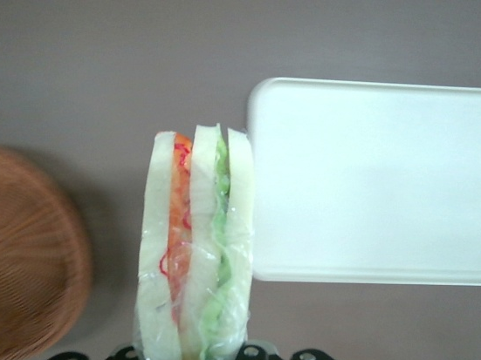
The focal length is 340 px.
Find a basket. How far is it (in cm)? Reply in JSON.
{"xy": [14, 261], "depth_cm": 45.7}
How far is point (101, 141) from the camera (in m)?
0.430
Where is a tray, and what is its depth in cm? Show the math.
Location: (381, 178)
Edges: (380, 282), (385, 84)
Size in the image = sqrt((385 - 380)^2 + (282 - 84)^2) = 198 px
Real size ≈ 26.5 cm
Distance = focal length * real size / size in the image = 340 * 26.5 / 198 = 45.5 cm
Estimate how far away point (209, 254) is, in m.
0.110
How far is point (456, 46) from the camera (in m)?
0.408
